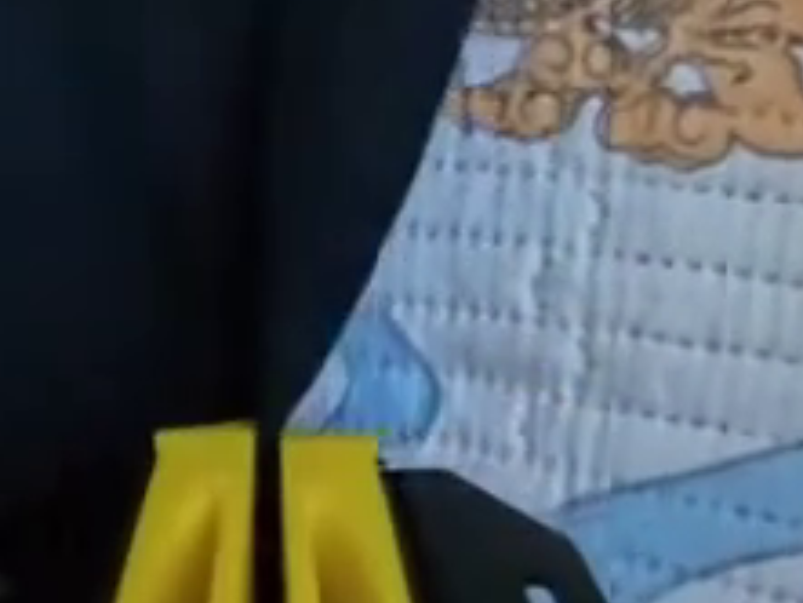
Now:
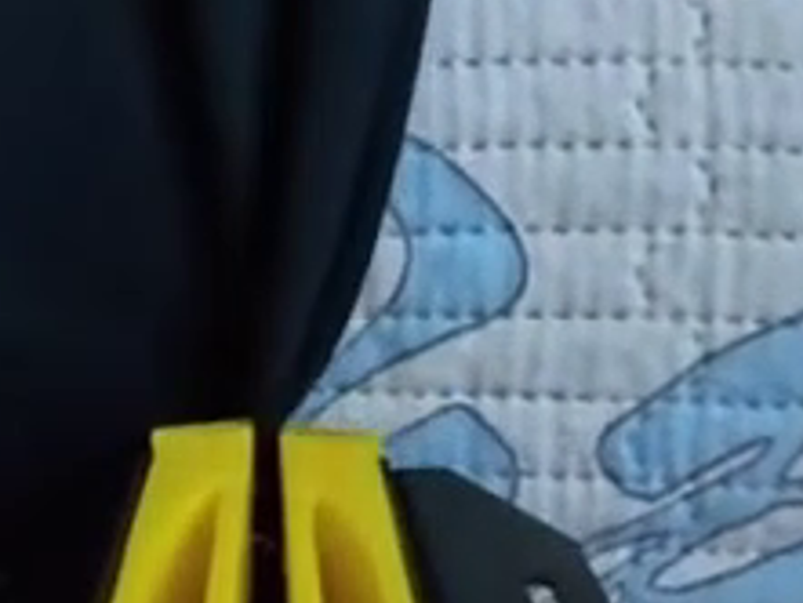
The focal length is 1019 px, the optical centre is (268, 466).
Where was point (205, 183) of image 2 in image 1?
[223, 303]
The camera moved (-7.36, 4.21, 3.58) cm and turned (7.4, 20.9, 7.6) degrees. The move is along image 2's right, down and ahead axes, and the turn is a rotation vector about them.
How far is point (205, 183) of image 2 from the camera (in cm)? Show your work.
In image 1: (223, 303)
Lens distortion: small
Corrected for the turn = (223, 303) rotated by (-7.4, -20.9, -7.6) degrees = (-185, 463)
Disparity in x = -185 - 205 = -390 px
Pixels from centre = -185 - 268 = -453 px
Depth = (focal length * move right - pixels from centre * move ahead) / disparity = (1019 * (-7.36) - (-453) * 3.58) / (-390) = (-7499.84 - (-1621.74)) / (-390) = -5878.1 / (-390) = 15.1 cm
